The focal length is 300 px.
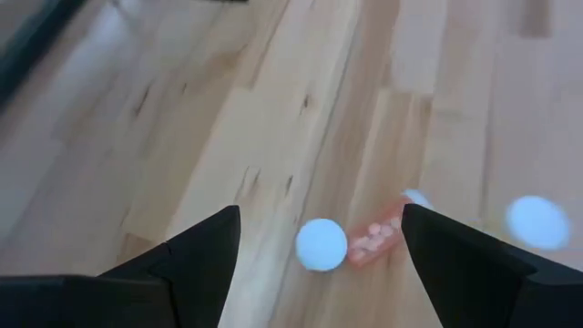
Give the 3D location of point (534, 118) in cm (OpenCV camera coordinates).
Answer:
(18.9, -3.8, 23.0)

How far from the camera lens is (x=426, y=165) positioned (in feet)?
0.740

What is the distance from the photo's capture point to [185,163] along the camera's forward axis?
9.87 inches

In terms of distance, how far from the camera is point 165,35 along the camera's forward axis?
0.314 meters

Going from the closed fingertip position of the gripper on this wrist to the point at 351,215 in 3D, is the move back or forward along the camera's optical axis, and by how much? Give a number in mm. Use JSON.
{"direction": "forward", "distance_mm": 108}

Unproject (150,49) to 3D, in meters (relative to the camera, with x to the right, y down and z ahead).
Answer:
(-0.151, -0.124, 0.308)

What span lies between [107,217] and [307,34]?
245 mm

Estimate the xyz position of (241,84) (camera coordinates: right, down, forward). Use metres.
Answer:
(-0.049, -0.078, 0.276)

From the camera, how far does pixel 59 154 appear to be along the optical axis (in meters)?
0.270

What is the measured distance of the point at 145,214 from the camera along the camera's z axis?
23.7 cm

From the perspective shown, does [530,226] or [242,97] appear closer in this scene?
[530,226]

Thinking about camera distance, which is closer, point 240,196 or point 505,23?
point 240,196

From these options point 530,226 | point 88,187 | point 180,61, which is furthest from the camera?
point 180,61

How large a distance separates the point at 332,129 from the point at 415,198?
0.085 meters

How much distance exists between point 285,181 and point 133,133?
0.496 ft

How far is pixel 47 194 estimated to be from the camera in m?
0.255

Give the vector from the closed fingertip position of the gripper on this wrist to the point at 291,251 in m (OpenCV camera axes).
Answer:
(-0.012, 0.042, 0.103)

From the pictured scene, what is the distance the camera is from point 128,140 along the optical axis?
0.267 metres

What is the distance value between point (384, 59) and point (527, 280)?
0.809 feet

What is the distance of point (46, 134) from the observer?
28.1 centimetres

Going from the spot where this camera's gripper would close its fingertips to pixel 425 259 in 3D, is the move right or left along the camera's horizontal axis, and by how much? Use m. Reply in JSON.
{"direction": "right", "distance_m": 0.030}

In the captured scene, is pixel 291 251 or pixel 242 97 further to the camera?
pixel 242 97

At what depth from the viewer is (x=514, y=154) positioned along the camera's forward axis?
0.724 ft

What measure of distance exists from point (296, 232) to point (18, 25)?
16.34 inches

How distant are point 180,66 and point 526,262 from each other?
1.013 feet

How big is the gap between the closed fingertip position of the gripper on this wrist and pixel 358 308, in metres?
0.117

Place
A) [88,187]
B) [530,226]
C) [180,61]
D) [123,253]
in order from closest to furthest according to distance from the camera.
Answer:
[530,226] → [123,253] → [88,187] → [180,61]
